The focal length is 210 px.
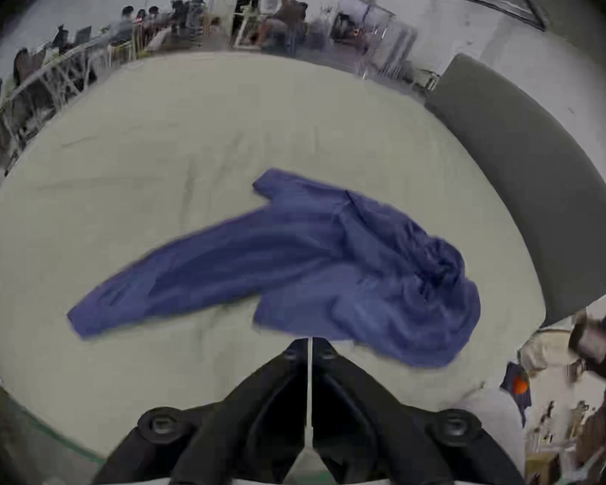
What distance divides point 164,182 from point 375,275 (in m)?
0.325

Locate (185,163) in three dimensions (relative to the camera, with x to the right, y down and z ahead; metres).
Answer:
(-0.183, -0.124, 0.277)

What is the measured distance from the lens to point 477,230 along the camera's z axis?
43.3 cm

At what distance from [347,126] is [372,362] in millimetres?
499

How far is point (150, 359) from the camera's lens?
0.149 m

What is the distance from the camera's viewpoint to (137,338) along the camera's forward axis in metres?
0.154

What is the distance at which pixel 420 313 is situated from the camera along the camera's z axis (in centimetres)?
24.6

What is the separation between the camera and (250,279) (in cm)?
21.9

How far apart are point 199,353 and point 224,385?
0.040 meters

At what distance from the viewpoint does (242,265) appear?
22.4 centimetres

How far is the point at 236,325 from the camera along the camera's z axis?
19.4cm

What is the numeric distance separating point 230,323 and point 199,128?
0.348 meters

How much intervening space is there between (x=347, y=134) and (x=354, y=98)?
0.998 ft

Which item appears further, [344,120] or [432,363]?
[344,120]

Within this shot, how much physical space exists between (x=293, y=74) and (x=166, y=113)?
484 millimetres

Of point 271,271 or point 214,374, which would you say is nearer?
point 214,374

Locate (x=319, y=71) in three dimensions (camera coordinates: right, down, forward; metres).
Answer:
(0.065, -0.730, 0.691)

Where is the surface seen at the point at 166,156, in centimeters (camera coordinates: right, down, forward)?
(-22.3, -14.1, 27.4)

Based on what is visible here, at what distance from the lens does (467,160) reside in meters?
0.697

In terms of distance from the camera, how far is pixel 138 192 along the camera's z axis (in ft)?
0.763

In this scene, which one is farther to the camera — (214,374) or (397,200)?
(397,200)

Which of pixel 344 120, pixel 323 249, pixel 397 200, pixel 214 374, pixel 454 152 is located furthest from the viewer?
pixel 454 152

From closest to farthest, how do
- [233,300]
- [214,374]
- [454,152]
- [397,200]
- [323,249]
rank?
1. [214,374]
2. [233,300]
3. [323,249]
4. [397,200]
5. [454,152]
